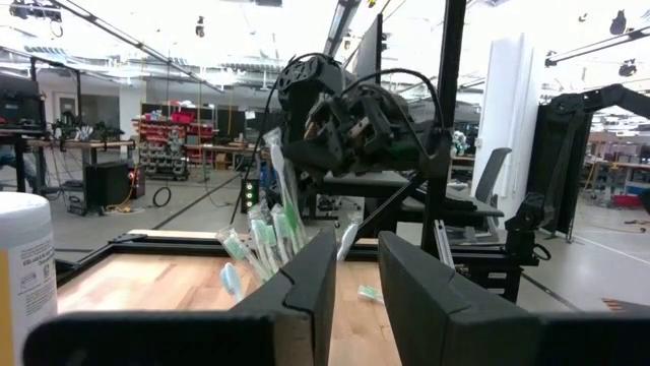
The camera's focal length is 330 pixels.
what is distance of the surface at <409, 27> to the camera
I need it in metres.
3.943 metres
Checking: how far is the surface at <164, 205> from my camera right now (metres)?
3.523 metres
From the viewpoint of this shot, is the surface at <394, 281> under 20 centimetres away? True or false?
True
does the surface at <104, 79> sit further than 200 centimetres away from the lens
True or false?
True
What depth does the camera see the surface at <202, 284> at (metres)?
0.501 metres
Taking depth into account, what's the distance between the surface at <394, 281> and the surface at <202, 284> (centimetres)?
48.1 centimetres
